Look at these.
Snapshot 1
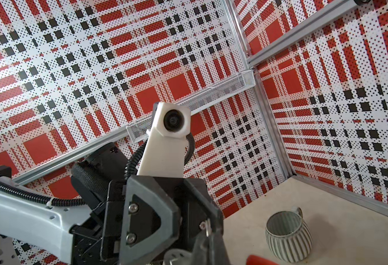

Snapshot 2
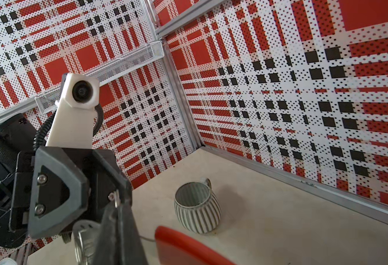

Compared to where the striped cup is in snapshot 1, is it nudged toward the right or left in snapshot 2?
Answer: left
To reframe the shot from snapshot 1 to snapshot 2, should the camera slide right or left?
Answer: right
